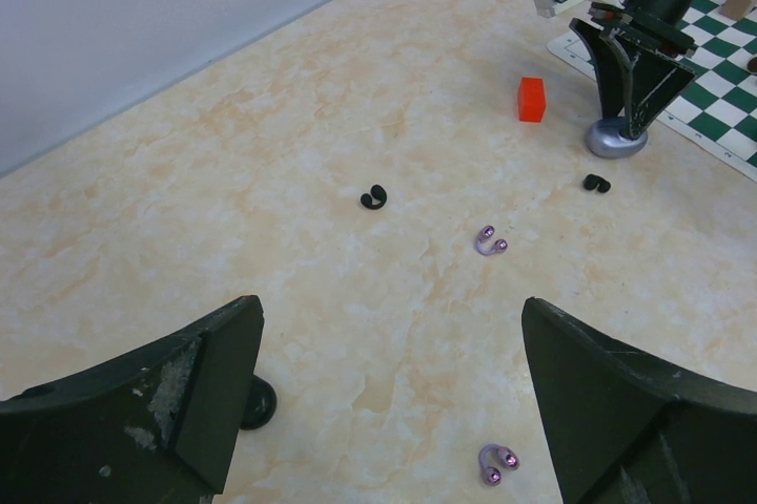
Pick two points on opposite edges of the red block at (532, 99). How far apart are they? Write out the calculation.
True size ≈ 5.3 cm
Edges: (532, 78), (532, 121)
Apparent size = 121 − 78 = 43 px
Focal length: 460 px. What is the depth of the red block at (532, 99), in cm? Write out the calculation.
Distance from the camera = focal length × true size / apparent size = 460 × 5.3 / 43 = 56.7 cm
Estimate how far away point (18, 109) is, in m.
0.50
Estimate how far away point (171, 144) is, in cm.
51.9
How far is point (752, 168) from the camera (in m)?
0.49
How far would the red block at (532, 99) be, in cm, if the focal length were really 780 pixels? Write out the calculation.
Distance from the camera = focal length × true size / apparent size = 780 × 5.3 / 43 = 96.1 cm
